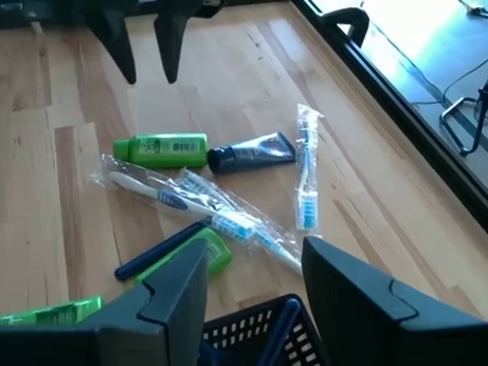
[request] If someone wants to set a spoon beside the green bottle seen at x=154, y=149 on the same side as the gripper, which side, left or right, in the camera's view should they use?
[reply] right
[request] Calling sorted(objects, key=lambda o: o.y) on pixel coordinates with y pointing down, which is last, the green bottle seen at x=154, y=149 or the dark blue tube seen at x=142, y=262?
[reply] the dark blue tube
